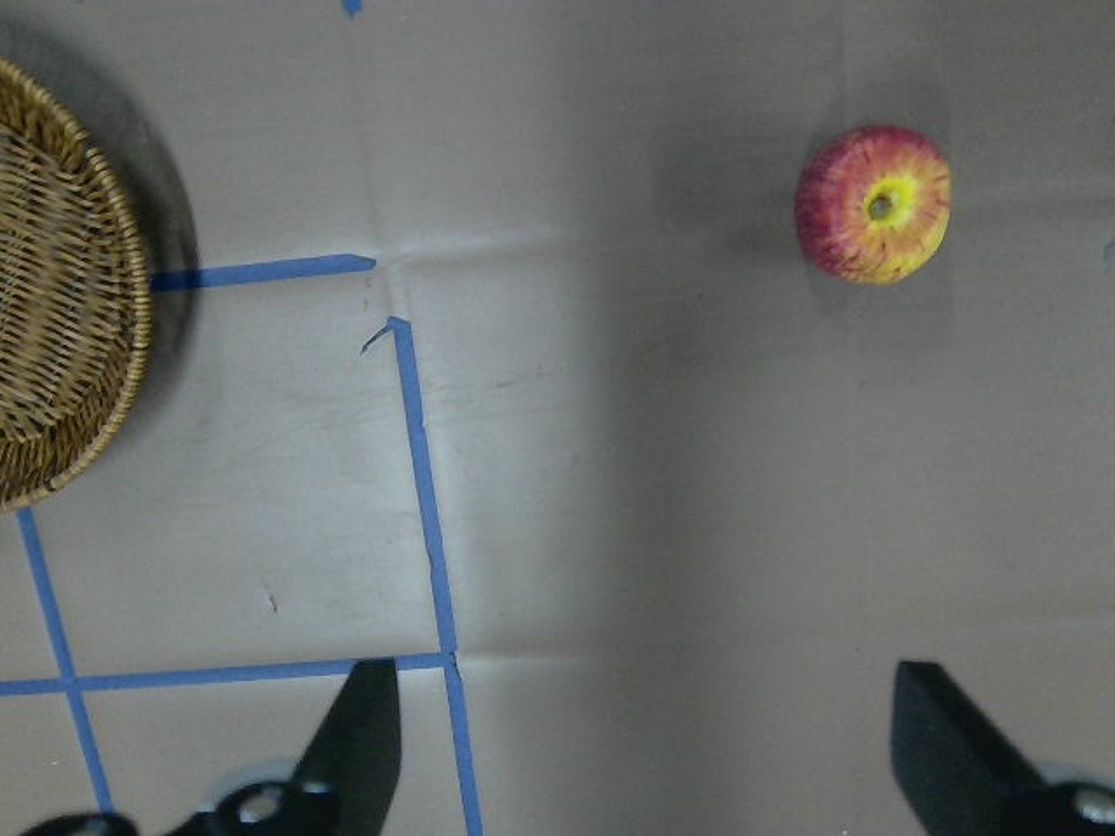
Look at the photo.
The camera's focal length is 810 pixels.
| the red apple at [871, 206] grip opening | 6.3 cm |
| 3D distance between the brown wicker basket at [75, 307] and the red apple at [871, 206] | 39.8 cm |
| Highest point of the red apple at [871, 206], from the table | 6.6 cm |
